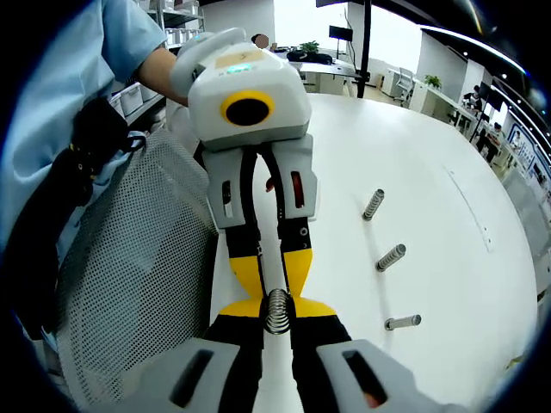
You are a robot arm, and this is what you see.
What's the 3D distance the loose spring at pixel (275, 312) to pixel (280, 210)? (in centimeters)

They're about 7.1 centimeters apart.

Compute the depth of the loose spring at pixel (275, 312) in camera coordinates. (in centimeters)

Depth: 9.8 centimeters.

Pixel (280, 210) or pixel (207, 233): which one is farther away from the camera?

Pixel (207, 233) is more distant.

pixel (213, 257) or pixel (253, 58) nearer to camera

Pixel (253, 58) sits closer.

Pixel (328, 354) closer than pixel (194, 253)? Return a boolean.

true

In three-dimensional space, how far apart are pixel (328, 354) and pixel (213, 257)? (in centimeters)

Somewhere around 24.1 centimeters.

